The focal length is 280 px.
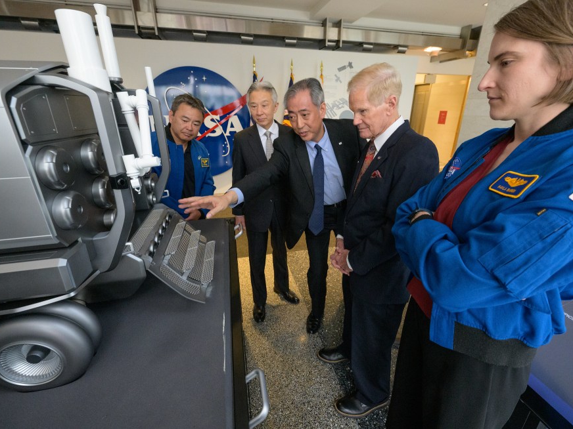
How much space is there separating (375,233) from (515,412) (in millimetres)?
928

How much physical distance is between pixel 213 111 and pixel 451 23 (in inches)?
222

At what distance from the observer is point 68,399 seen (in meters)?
0.66

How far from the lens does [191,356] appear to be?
0.74 m

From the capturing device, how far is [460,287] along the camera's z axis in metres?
0.66

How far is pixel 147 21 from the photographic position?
4520 millimetres

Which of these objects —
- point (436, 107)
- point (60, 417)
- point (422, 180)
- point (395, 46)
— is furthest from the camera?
point (436, 107)

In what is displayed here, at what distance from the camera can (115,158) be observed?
756 millimetres

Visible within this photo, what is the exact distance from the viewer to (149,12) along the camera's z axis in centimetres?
448

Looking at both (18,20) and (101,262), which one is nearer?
(101,262)

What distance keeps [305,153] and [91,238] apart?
1.32 meters

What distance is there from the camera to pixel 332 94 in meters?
5.50

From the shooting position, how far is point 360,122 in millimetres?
1388

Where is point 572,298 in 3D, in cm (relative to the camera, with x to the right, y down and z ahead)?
(80, 23, 75)

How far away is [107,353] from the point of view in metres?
0.77

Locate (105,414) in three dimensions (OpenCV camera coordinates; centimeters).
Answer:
(-39, 44, 62)

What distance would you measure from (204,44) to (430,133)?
719cm

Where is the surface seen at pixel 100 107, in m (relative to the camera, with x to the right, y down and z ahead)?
(-0.46, -0.26, 0.70)

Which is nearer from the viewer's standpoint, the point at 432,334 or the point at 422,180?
the point at 432,334

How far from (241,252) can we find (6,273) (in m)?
2.89

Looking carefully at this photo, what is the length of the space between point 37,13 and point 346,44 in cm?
521

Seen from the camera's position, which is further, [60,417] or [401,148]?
[401,148]

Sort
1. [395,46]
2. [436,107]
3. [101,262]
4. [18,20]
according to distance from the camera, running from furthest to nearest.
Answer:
[436,107], [395,46], [18,20], [101,262]
